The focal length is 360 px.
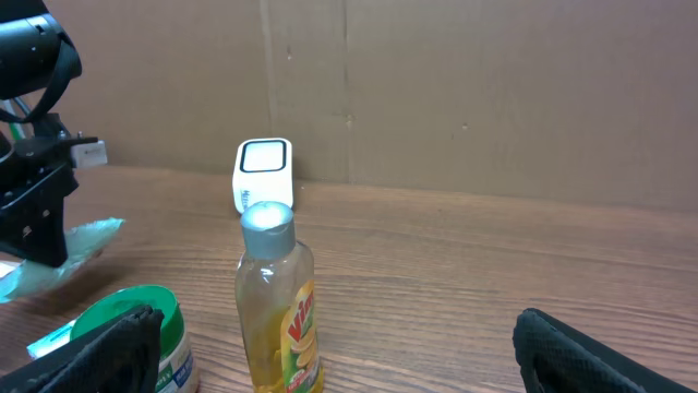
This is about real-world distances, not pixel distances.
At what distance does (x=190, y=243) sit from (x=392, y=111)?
0.368m

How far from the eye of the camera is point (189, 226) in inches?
20.73

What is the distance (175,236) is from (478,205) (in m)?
0.464

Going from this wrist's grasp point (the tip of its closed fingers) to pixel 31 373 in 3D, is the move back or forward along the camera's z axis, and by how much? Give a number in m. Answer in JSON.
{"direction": "back", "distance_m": 0.035}

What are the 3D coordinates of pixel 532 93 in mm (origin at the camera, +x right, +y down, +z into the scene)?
(273, -148, 514)

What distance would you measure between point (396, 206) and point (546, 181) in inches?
9.57

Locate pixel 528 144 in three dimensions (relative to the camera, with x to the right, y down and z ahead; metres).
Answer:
(0.283, -0.078, 0.546)

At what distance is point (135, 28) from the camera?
2.141 feet

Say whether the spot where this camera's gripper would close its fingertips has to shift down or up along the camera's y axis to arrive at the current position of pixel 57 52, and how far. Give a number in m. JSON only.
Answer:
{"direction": "up", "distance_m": 0.148}

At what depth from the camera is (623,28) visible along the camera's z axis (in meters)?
0.453

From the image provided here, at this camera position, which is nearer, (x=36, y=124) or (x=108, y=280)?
(x=36, y=124)

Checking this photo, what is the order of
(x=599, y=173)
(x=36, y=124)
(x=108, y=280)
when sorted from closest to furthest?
1. (x=36, y=124)
2. (x=108, y=280)
3. (x=599, y=173)

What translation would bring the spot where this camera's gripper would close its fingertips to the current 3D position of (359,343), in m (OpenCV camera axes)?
(0.013, 0.101, 0.229)

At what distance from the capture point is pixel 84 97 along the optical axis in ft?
2.496

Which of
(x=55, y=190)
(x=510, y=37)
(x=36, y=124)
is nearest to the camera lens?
(x=55, y=190)

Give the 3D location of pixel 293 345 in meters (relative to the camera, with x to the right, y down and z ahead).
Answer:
(-0.034, 0.098, 0.229)

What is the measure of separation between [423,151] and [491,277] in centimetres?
25.8

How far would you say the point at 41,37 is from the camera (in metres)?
0.271

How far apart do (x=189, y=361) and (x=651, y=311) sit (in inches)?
17.02

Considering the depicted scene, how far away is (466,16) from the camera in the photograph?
0.497 metres

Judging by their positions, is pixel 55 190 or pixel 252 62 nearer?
pixel 55 190

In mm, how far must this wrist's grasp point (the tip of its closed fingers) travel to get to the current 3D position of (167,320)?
198

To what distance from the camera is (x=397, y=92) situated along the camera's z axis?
568 millimetres

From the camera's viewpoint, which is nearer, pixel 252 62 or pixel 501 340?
pixel 501 340

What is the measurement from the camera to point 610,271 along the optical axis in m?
0.408

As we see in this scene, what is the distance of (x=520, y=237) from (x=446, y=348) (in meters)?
0.237

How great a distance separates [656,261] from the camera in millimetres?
423
